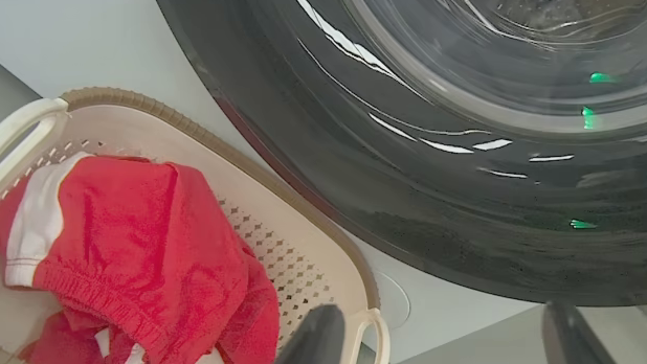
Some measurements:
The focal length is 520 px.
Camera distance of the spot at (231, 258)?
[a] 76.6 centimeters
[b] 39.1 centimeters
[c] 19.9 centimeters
b
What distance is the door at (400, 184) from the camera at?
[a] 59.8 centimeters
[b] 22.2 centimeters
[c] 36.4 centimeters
c
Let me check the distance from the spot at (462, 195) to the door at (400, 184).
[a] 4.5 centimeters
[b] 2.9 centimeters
a
